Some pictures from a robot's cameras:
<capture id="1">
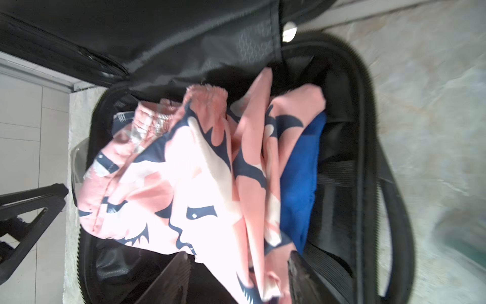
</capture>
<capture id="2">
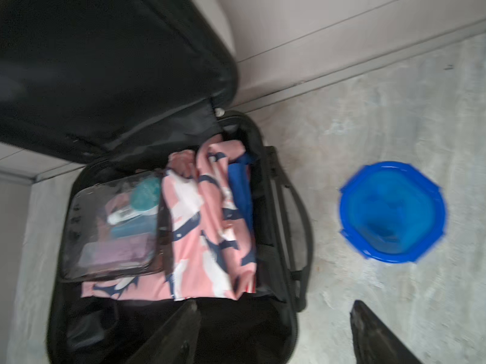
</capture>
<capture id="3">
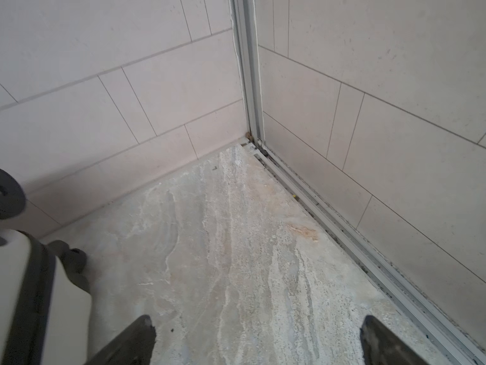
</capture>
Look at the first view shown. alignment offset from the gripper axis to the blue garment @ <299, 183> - 0.058m right; 0.006m up
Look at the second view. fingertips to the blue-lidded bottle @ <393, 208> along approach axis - 0.110m
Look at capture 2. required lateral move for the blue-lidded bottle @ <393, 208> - right
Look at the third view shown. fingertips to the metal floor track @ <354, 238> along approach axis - 0.248m
